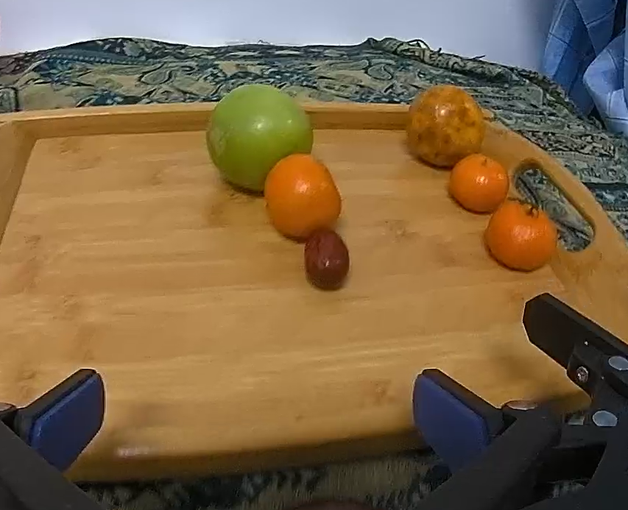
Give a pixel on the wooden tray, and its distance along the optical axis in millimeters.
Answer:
[148,309], 237 millimeters

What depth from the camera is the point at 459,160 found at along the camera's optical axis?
350mm

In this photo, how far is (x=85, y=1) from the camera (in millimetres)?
586

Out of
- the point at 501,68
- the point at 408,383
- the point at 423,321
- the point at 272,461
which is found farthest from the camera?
the point at 501,68

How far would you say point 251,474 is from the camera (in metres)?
0.196

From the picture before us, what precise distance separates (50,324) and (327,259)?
0.425 ft

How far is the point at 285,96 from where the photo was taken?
29.7cm

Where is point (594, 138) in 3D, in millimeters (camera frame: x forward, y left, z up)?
(498, -287, 115)

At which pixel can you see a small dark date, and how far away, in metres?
[326,259], 0.254 metres

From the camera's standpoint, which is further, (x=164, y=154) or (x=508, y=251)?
(x=164, y=154)

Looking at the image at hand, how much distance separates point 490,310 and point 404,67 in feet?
1.297

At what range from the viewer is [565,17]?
708mm

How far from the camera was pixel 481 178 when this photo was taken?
0.317 metres

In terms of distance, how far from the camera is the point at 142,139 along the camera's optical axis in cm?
35.0

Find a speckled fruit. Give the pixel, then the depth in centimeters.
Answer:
[446, 126], 33.8 centimeters

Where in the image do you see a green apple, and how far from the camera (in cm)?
(258, 137), 28.4 cm

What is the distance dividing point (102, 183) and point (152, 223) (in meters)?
0.051

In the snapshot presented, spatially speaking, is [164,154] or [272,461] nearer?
[272,461]

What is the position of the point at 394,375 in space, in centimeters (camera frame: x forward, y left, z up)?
(22.9, -3.5, -5.1)

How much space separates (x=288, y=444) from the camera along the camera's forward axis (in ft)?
0.586

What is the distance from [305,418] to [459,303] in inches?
4.56
